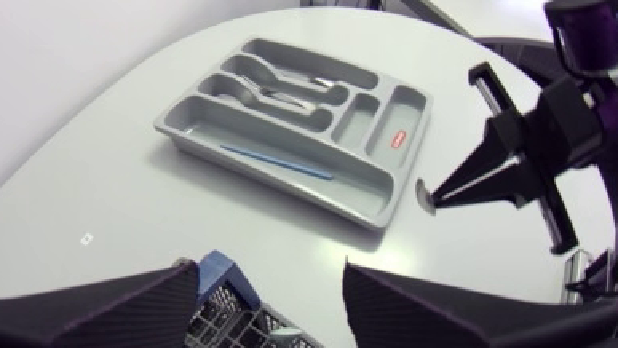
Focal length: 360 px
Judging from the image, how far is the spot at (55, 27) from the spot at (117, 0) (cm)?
15.2 centimetres

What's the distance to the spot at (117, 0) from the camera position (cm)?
60.5 centimetres

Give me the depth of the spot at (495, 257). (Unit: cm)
42.5 centimetres

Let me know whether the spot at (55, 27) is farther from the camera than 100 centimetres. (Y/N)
N

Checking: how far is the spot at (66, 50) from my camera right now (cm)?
54.7 centimetres

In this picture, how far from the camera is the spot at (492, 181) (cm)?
24.4 centimetres

